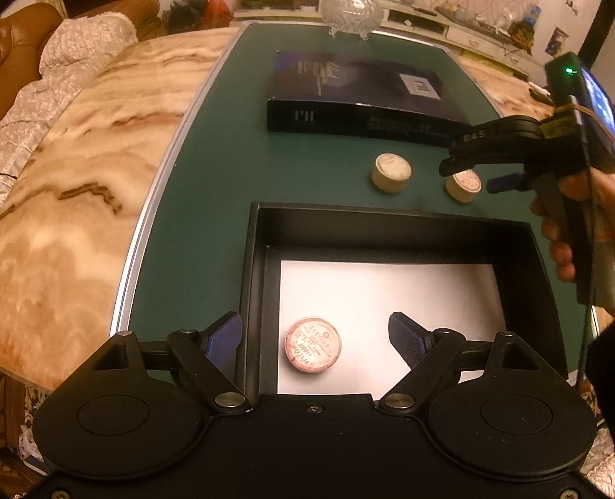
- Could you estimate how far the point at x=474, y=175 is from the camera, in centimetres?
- 30cm.
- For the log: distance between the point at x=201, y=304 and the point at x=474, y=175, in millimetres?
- 326mm.
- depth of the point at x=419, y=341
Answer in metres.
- 0.10m.
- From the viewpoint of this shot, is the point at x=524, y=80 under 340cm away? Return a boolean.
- True
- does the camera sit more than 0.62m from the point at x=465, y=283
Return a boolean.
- False
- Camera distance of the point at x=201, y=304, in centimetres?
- 22cm.
